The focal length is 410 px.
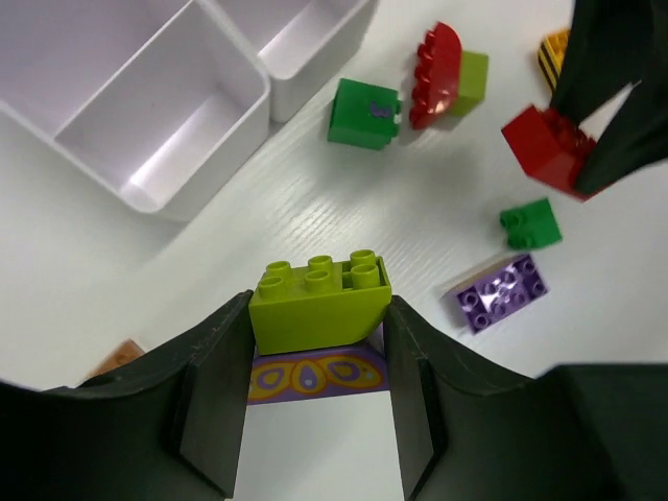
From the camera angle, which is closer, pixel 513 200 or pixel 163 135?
pixel 163 135

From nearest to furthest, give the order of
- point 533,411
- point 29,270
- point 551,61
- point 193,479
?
point 533,411, point 193,479, point 29,270, point 551,61

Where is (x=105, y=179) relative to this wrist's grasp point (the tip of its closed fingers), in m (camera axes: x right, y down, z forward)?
(-0.108, -0.054, 0.051)

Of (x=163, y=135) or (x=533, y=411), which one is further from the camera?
(x=163, y=135)

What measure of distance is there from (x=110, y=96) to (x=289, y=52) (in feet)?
0.445

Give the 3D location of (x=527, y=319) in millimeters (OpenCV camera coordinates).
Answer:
(139, 50, 298)

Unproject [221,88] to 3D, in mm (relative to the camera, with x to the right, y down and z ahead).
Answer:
(-78, -109, 273)

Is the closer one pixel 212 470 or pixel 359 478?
pixel 212 470

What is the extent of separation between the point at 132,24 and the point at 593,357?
0.392 m

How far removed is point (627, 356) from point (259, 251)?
286 mm

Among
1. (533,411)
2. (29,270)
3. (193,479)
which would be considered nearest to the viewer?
(533,411)

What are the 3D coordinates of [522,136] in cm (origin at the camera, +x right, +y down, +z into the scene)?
(9.0, -5.6, 19.9)

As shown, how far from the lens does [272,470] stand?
26.9 cm

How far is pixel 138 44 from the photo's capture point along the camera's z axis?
0.267 metres

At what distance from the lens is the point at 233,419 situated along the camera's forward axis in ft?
0.363

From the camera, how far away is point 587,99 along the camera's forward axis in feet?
0.667

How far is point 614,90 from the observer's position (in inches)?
7.96

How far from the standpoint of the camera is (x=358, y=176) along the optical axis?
28.6 cm

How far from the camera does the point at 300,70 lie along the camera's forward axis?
215 millimetres

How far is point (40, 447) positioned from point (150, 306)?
9.32 inches

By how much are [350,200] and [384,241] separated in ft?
0.122

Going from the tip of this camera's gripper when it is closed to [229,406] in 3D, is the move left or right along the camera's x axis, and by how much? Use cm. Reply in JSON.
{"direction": "left", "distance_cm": 2.2}

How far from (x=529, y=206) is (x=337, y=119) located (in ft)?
0.457

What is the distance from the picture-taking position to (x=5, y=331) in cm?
25.1

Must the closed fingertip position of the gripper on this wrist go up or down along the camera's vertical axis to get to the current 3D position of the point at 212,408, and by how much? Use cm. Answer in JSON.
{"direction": "down", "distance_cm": 1.7}

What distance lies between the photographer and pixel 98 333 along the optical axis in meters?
0.258

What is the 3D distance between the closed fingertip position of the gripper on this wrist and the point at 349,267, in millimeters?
19
